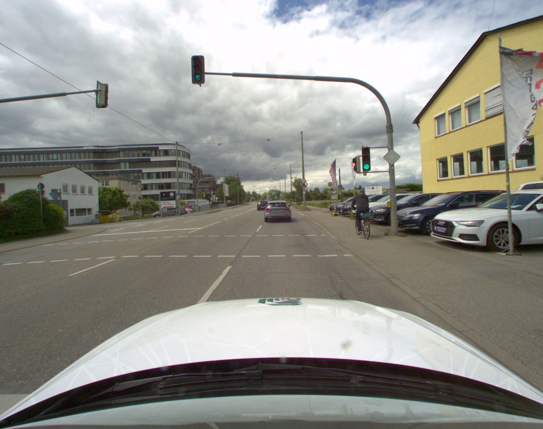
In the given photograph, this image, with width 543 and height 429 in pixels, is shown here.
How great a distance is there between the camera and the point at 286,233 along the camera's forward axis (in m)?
12.2

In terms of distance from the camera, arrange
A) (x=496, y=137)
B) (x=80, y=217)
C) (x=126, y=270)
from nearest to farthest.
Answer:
(x=126, y=270) → (x=496, y=137) → (x=80, y=217)

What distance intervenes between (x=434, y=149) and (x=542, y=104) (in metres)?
17.5

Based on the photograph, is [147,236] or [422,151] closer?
[147,236]

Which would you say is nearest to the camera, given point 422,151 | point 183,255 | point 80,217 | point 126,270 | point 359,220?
point 126,270

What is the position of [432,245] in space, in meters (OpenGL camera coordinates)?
(4.41, -0.83, -7.17)

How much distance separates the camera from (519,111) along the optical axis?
5.56 metres

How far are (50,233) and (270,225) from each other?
43.4 ft

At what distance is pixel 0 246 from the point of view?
39.7 feet

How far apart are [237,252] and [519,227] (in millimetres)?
7131

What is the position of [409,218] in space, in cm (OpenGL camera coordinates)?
(488, -13, -915)

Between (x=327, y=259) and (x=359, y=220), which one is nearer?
(x=327, y=259)

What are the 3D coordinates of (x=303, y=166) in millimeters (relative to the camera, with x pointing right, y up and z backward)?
(4409, 6484, -35518)

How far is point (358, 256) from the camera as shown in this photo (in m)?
6.90

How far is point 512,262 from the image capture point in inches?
199

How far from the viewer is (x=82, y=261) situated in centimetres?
739

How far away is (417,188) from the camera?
41.8m

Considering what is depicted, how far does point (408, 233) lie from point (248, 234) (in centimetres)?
657

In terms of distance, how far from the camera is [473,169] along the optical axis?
17.1 m

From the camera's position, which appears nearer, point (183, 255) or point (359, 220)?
point (183, 255)

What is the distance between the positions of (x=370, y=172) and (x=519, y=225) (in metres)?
4.26

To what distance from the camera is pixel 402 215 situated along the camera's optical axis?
9.47 m

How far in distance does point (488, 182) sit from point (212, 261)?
17591mm
